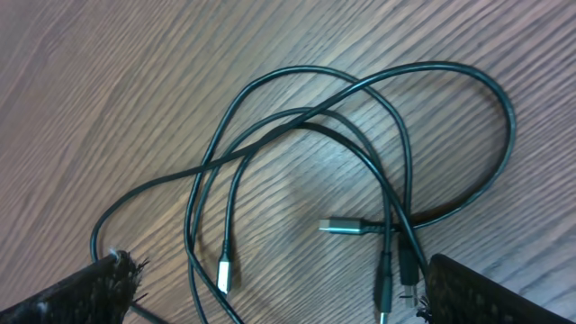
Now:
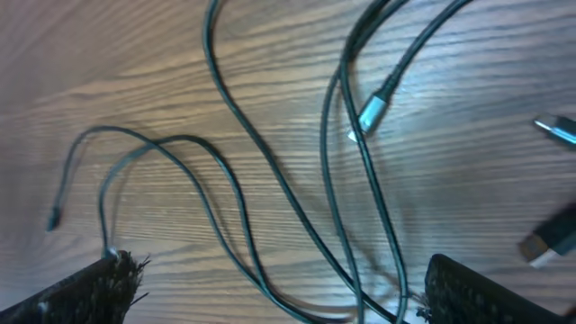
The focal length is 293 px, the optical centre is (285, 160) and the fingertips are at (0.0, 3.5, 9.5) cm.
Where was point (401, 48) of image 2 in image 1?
[222, 218]
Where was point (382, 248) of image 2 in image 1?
out of view
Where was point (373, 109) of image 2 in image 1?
[224, 271]
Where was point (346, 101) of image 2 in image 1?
[204, 275]
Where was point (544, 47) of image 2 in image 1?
[295, 181]
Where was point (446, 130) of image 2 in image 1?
[281, 256]
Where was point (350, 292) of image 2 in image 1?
out of view
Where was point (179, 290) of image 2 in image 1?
out of view
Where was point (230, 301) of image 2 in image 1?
out of view
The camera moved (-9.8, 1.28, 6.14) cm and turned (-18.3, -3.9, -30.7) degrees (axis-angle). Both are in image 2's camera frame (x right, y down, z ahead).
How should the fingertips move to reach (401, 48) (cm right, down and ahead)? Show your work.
Match in image 1: (222, 218)
Lens distortion: small
Without the rotation = (222, 218) rotated by (18.3, 3.9, 30.7) degrees = (246, 93)
Parallax in x = 246 - 401 = -155 px
Pixels from centre = 246 - 285 = -39 px
Depth = (focal length * move right - pixels from centre * move ahead) / parallax = (293 * (-9.8) - (-39) * 6.14) / (-155) = (-2871.4 - (-239.46)) / (-155) = -2631.94 / (-155) = 17.0 cm
Right of the camera = (x - centre x) * depth / focal length = (401 - 285) * 17.0 / 293 = 6.7 cm
Down from the camera = (y - centre y) * depth / focal length = (48 - 160) * 17.0 / 293 = -6.5 cm
From the fingertips = (right, down, depth) - fingertips = (6.7, -6.5, 17.0) - (0.0, 3.5, 9.5) = (6.7, -10.0, 7.5) cm
Would closing now pinch that exact spot? no
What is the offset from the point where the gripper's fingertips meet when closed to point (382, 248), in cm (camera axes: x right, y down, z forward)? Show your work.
Match in image 1: out of view, so can't triangulate
Depth ≈ 19.1 cm
Right of the camera = (x - centre x) * depth / focal length = (382 - 285) * 19.1 / 293 = 6.3 cm
Down from the camera = (y - centre y) * depth / focal length = (248 - 160) * 19.1 / 293 = 5.7 cm
From the fingertips = (right, down, depth) - fingertips = (6.3, 5.7, 19.1) - (0.0, 3.5, 9.5) = (6.3, 2.2, 9.6) cm
Would closing now pinch that exact spot? no
